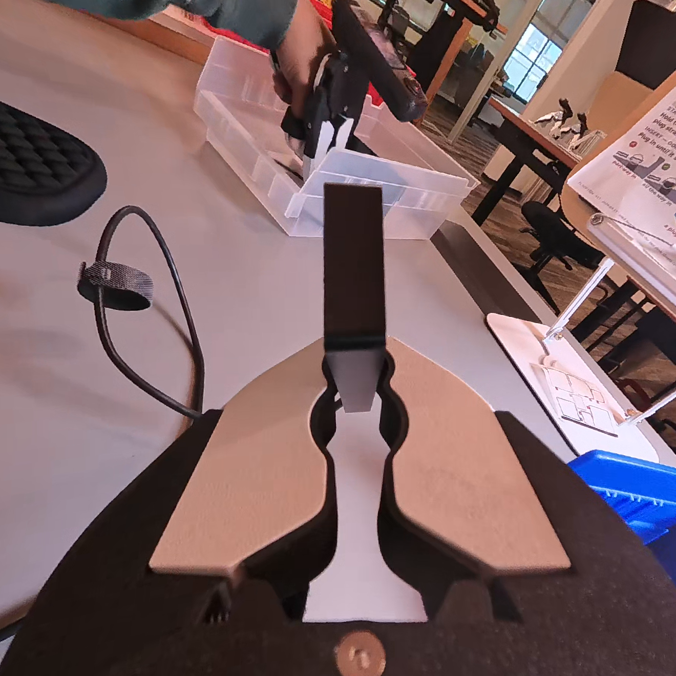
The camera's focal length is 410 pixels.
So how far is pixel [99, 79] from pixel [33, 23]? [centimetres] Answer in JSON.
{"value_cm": 11.5}
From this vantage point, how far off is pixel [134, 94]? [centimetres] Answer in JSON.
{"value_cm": 52.0}
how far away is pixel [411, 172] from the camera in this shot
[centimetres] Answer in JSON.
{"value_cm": 45.7}
